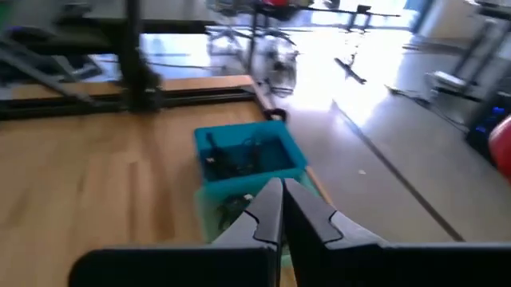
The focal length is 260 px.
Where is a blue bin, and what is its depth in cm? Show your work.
Position in the image: (233, 135)
Edge pixels: (201, 164), (297, 147)
Apparent size = √((297 - 201)² + (164 - 147)²) = 97 px
Actual size ≈ 25.7 cm
Depth = focal length · actual size / apparent size = 260 · 25.7 / 97 = 68.9 cm
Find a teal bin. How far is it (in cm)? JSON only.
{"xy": [210, 199], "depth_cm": 55.5}
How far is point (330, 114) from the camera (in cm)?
259.6
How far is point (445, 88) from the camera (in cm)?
322.0
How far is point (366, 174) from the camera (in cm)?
200.0
